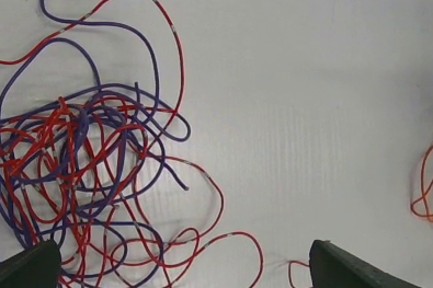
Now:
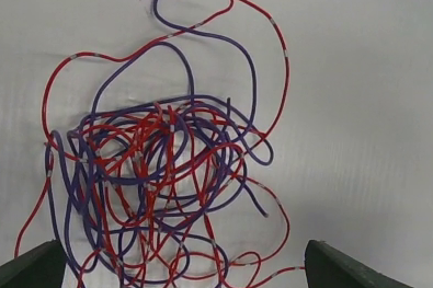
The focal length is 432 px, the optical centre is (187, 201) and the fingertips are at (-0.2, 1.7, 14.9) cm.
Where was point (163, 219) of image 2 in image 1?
[91, 212]
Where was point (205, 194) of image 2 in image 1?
[129, 180]
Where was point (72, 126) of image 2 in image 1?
out of view
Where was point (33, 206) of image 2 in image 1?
out of view
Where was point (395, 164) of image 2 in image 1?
[316, 119]
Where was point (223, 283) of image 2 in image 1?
[160, 262]
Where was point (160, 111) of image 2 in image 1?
[63, 106]
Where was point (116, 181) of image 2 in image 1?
[37, 182]
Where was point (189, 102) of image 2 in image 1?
[96, 93]
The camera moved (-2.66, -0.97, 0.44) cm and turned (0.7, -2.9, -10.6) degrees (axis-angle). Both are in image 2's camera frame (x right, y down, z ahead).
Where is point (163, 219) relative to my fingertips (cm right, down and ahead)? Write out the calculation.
Match in image 1: (91, 212)
Lens distortion: small
Without the rotation = (91, 212) rotated by (-0.7, 2.9, 10.6) degrees = (113, 201)
Shift in x = 113 - 163 = -50 px
Pixels from centre = 113 - 187 = -74 px
Depth = (focal length * move right - pixels from centre * move ahead) / shift = (432 * (-2.66) - (-74) * 0.44) / (-50) = (-1149.12 - (-32.56)) / (-50) = -1116.56 / (-50) = 22.3 cm
Right of the camera = (x - centre x) * depth / focal length = (163 - 187) * 22.3 / 432 = -1.2 cm
Down from the camera = (y - centre y) * depth / focal length = (219 - 201) * 22.3 / 432 = 0.9 cm
Offset = (right, down, depth) - fingertips = (-1.2, 0.9, 22.3) - (-0.2, 1.7, 14.9) = (-1.0, -0.8, 7.4) cm
Is that point where the fingertips would close? no
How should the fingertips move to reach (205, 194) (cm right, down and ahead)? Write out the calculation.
Match in image 1: (129, 180)
Lens distortion: small
Without the rotation = (129, 180) rotated by (-0.7, 2.9, 10.6) degrees = (155, 177)
Shift in x = 155 - 205 = -50 px
Pixels from centre = 155 - 187 = -32 px
Depth = (focal length * move right - pixels from centre * move ahead) / shift = (432 * (-2.66) - (-32) * 0.44) / (-50) = (-1149.12 - (-14.08)) / (-50) = -1135.04 / (-50) = 22.7 cm
Right of the camera = (x - centre x) * depth / focal length = (205 - 187) * 22.7 / 432 = 0.9 cm
Down from the camera = (y - centre y) * depth / focal length = (194 - 201) * 22.7 / 432 = -0.4 cm
Offset = (right, down, depth) - fingertips = (0.9, -0.4, 22.7) - (-0.2, 1.7, 14.9) = (1.1, -2.1, 7.8) cm
Is that point where the fingertips would close? no
